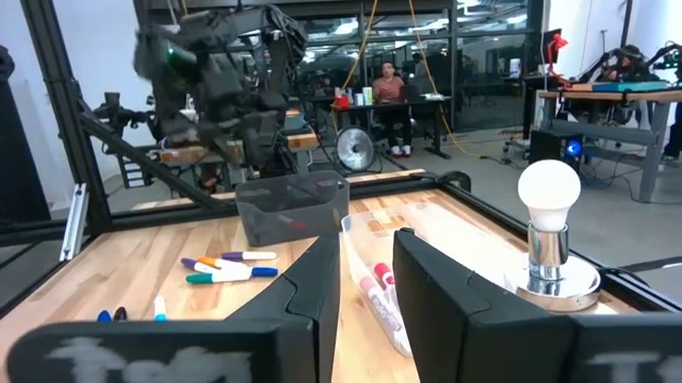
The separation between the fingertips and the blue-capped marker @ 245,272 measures 16.4 inches.
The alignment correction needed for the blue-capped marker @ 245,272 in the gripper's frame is 5.7 inches to the left and 8.9 inches down.
